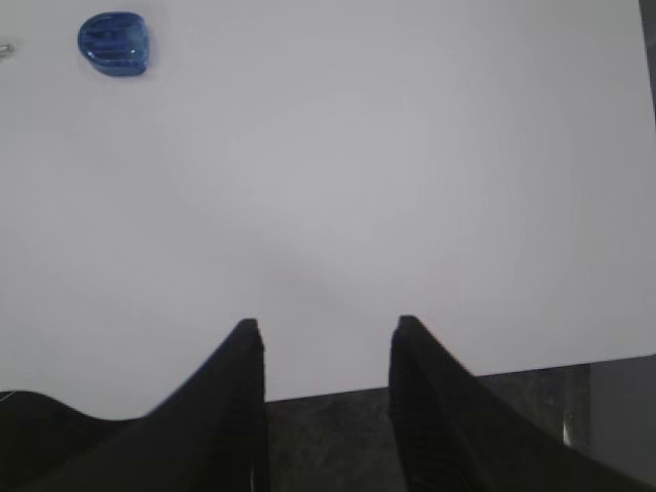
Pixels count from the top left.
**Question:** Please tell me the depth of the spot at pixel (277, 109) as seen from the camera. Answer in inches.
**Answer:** Approx. 13.4 in.

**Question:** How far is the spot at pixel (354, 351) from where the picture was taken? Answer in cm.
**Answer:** Approx. 33.0 cm.

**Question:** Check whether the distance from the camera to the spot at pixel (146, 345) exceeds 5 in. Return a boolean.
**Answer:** True

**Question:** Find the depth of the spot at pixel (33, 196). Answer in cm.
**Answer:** Approx. 31.8 cm.

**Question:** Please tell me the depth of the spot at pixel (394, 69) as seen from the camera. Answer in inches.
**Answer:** Approx. 13.8 in.

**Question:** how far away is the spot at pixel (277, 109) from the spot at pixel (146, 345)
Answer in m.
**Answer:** Approx. 0.175 m.

